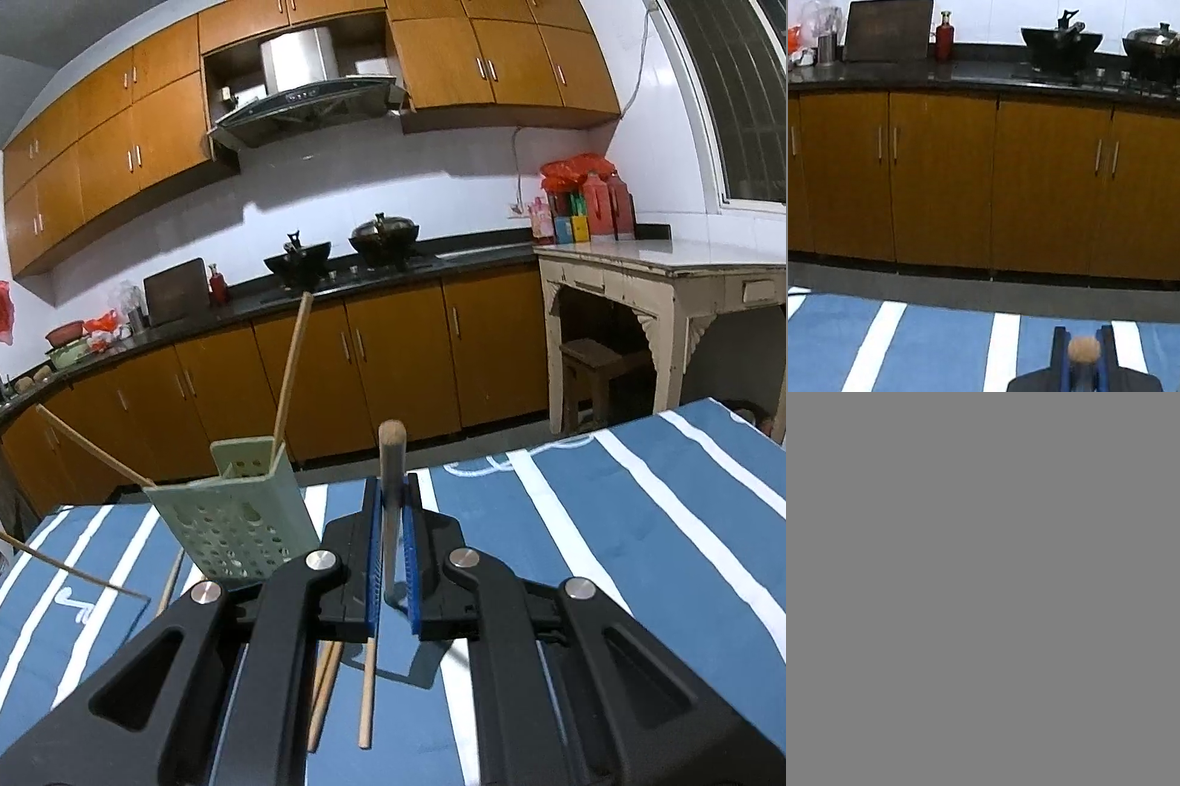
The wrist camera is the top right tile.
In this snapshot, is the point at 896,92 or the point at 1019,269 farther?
the point at 1019,269

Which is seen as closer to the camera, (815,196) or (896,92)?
(896,92)

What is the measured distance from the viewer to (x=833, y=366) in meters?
0.39

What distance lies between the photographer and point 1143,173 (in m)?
1.43

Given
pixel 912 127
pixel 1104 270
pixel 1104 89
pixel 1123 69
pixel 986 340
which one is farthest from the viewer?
pixel 1123 69

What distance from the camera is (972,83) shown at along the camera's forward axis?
140.3 cm

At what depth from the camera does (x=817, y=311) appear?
469 mm

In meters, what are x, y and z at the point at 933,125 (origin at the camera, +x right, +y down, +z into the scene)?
(-0.182, -0.244, 1.474)

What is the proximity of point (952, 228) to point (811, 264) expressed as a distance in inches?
27.65

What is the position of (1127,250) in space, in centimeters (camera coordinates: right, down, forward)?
(54.7, 20.7, 156.2)

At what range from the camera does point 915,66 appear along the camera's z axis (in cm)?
173.2

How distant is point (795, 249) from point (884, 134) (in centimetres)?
71.1

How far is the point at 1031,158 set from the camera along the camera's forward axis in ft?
4.83

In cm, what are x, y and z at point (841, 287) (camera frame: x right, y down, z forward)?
(-58.7, 34.9, 163.0)

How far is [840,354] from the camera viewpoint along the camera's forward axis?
1.332ft

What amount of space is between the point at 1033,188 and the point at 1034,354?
1.12 metres

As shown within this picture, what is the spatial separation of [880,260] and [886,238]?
133 millimetres

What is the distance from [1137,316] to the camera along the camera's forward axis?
144.9 cm

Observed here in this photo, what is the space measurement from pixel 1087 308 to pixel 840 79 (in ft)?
4.10

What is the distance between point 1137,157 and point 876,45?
130.5 centimetres

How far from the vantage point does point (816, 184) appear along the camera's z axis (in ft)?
5.34

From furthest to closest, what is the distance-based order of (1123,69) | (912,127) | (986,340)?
1. (1123,69)
2. (912,127)
3. (986,340)

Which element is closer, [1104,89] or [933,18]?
[1104,89]
